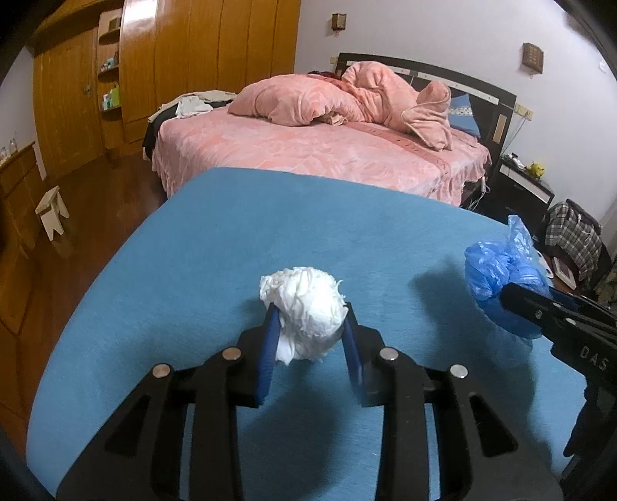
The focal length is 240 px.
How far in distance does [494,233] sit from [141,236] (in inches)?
18.91

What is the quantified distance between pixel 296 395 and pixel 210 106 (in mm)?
1398

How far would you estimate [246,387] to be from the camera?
0.204 ft

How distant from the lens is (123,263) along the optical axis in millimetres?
184

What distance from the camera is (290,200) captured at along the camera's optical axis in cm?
28.6

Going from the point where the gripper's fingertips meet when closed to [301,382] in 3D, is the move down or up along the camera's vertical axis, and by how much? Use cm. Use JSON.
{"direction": "down", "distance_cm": 4.5}

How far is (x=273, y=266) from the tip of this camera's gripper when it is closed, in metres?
0.082

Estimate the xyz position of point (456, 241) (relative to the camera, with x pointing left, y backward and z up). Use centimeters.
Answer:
(-18.3, -25.7, 1.5)

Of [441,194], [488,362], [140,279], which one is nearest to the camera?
[488,362]

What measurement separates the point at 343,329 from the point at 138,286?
17.8cm

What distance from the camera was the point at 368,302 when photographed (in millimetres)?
182

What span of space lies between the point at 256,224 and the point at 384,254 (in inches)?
5.30

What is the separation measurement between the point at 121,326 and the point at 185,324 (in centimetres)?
6.0

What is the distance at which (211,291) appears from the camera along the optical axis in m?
0.175

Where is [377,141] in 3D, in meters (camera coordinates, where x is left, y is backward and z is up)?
(-0.235, -0.741, 0.392)

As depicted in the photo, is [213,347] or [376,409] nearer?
[376,409]

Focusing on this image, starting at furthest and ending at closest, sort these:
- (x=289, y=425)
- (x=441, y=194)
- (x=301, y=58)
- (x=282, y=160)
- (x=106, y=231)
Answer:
(x=301, y=58), (x=106, y=231), (x=441, y=194), (x=282, y=160), (x=289, y=425)

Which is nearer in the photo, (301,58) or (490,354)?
(490,354)

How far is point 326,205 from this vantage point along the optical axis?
0.283 metres

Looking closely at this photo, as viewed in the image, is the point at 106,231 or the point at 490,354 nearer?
the point at 490,354

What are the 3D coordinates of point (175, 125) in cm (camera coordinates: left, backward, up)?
(61.8, -84.4, 58.7)

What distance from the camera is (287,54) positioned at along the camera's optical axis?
2392 mm

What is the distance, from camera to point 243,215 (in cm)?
25.6

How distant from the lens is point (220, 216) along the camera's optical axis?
0.827 ft

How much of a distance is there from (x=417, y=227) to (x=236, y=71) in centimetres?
308.7

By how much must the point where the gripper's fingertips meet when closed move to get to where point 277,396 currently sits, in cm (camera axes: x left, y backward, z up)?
(1.9, 0.8, -5.1)

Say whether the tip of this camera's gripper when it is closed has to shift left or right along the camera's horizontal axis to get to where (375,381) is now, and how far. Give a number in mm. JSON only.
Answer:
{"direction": "right", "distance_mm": 21}
